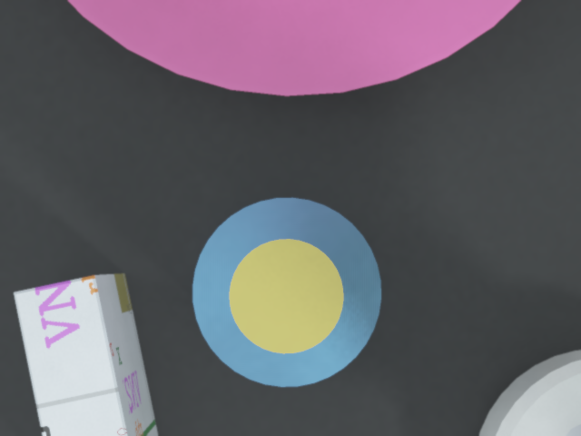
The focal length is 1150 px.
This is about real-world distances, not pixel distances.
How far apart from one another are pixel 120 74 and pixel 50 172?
0.047 m

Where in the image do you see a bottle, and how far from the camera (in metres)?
[287, 292], 0.301 metres

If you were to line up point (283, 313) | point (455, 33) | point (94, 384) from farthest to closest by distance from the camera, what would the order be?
point (455, 33), point (94, 384), point (283, 313)

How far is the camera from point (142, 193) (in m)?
0.448

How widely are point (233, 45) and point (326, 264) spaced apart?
15.5 centimetres

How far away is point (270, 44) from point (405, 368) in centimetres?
13.4

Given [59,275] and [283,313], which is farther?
[59,275]

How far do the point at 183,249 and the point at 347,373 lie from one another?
3.13 inches

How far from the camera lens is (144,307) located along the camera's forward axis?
446 millimetres

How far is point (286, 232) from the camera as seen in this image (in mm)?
325

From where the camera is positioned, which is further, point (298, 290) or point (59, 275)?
point (59, 275)

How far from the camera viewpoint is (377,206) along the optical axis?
44.7 cm

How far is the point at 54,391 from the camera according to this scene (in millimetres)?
375

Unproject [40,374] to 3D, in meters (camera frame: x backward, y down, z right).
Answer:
(-0.375, 0.051, -0.082)

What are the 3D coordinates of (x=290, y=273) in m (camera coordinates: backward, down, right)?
(-0.301, 0.015, 0.000)

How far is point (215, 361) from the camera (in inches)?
17.52

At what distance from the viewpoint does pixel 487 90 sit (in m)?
0.449

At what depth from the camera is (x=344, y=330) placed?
32.8 centimetres
